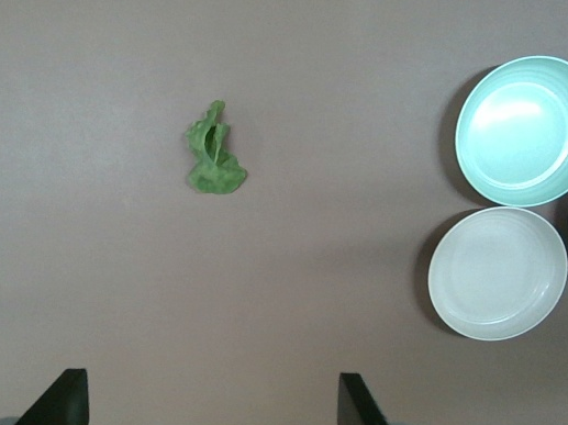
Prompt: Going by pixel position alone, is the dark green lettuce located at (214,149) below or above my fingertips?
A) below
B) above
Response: B

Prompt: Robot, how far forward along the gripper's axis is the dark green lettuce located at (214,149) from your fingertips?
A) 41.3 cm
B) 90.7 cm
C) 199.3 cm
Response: A

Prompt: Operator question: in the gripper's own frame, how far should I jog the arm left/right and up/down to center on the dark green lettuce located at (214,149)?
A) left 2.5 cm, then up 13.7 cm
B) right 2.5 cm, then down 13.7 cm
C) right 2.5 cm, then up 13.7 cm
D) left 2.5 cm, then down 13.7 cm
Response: A

